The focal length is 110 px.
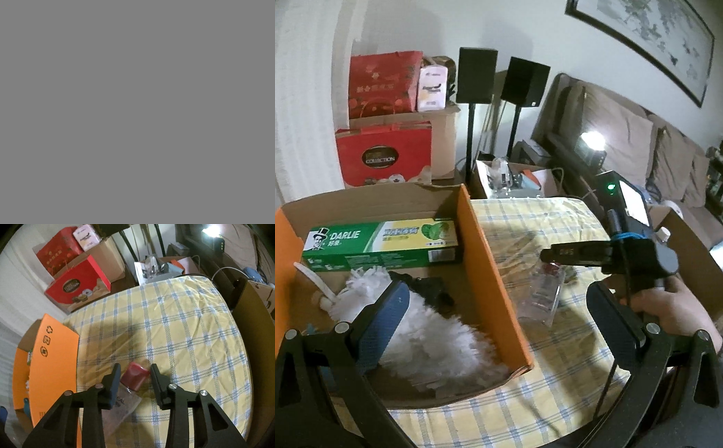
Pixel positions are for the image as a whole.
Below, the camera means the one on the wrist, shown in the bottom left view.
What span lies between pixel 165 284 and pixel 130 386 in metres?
0.19

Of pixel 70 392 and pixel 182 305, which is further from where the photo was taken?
pixel 182 305

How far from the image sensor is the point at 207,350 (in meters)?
0.12

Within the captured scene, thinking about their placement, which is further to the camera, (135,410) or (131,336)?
(131,336)

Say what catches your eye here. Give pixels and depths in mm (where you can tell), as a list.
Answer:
- clear bottle (127, 403)
- checked yellow cloth (189, 327): 139 mm

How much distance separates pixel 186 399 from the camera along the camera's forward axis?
0.06m

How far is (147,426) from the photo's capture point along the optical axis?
0.329 feet

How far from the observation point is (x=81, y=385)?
15.4 centimetres

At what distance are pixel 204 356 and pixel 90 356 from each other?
17.6cm

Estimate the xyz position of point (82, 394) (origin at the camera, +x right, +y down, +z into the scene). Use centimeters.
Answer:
(-4.3, 4.5, 6.9)

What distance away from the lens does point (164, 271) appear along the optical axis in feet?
1.29

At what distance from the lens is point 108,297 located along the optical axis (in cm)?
22.1

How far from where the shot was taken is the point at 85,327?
20.7 cm

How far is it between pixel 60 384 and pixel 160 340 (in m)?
0.17

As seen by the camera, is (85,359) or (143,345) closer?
(143,345)

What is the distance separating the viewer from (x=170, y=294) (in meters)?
0.17

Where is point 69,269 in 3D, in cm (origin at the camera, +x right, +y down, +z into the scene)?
(-30.9, -32.6, 35.0)

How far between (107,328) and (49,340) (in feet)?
0.35
